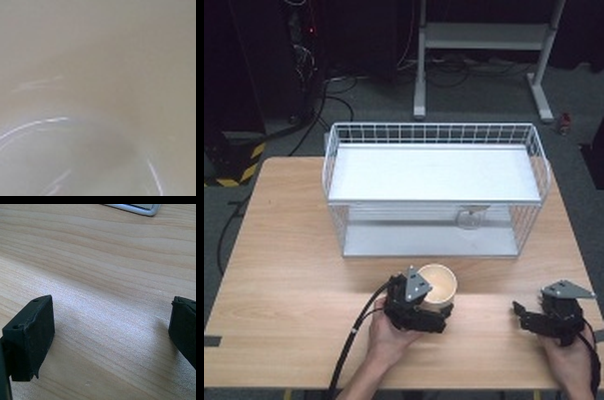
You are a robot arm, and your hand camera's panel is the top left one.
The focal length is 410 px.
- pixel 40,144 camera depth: 0.120 m
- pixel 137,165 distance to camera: 0.121 m
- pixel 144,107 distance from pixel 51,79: 0.028 m
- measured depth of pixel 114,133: 0.127 m
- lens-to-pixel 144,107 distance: 0.122 m
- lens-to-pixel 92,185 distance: 0.114 m
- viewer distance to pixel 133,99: 0.122 m
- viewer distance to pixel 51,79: 0.120 m
